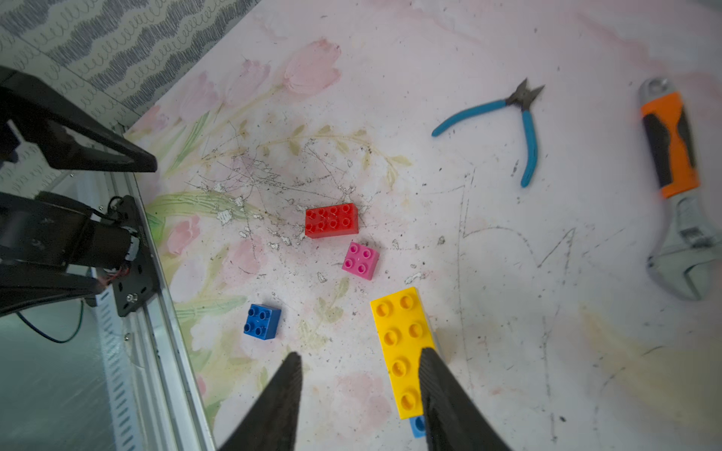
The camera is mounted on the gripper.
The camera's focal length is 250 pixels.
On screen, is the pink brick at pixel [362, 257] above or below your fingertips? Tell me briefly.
In the photo, the pink brick at pixel [362, 257] is above the fingertips.
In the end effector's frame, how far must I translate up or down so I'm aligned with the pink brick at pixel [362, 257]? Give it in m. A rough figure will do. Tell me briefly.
It's 0.07 m down.
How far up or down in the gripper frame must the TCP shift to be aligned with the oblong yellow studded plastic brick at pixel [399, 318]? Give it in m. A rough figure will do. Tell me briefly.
Move 0.04 m down.
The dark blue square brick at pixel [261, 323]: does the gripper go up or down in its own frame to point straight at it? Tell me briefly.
It's down in the gripper's frame.
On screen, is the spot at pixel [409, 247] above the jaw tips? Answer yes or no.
Yes.
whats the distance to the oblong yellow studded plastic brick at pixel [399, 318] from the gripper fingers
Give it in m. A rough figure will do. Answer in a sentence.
Measured at the fingertips, my distance to the oblong yellow studded plastic brick at pixel [399, 318] is 0.07 m.
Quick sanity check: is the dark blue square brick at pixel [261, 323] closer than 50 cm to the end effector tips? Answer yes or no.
yes
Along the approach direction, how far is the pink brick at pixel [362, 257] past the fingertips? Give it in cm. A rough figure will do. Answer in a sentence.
Moving straight along its axis, the tool tip reaches the level of the pink brick at pixel [362, 257] after 17 cm.
